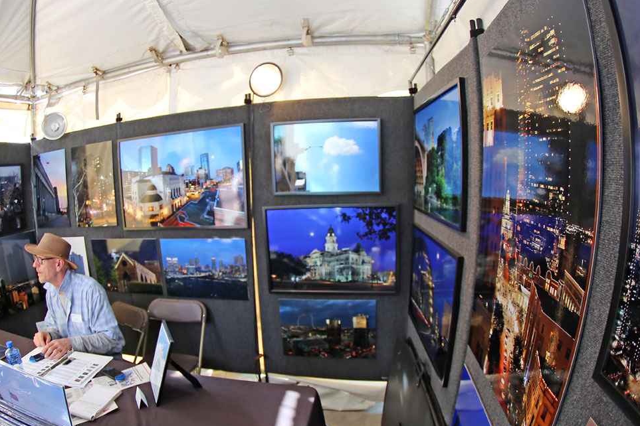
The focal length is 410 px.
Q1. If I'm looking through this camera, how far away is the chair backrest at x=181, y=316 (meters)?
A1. 2.90 metres

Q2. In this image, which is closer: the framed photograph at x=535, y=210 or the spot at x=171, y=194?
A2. the framed photograph at x=535, y=210

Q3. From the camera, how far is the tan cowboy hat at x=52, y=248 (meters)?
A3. 2.38 metres

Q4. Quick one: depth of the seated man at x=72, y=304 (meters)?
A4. 2.40 metres

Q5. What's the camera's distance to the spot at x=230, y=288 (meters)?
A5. 2.86 metres

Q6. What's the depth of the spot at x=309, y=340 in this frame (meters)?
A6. 2.76 metres

